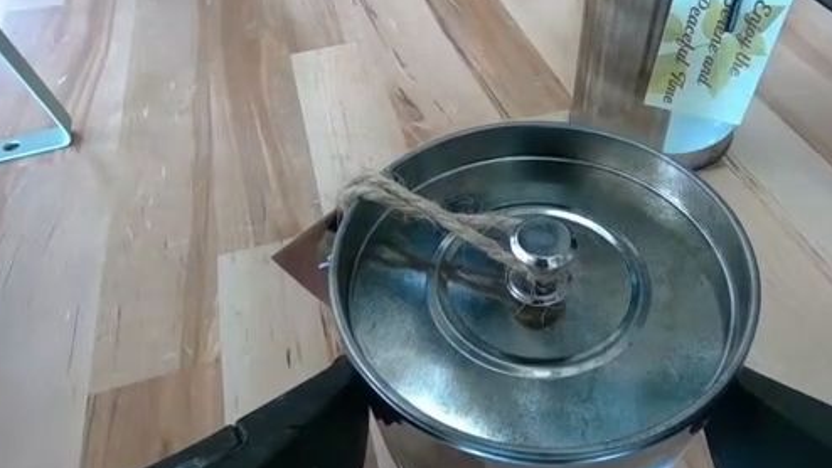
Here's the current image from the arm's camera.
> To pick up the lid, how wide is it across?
7.4 centimetres
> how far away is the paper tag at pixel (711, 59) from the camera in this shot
18.9 centimetres
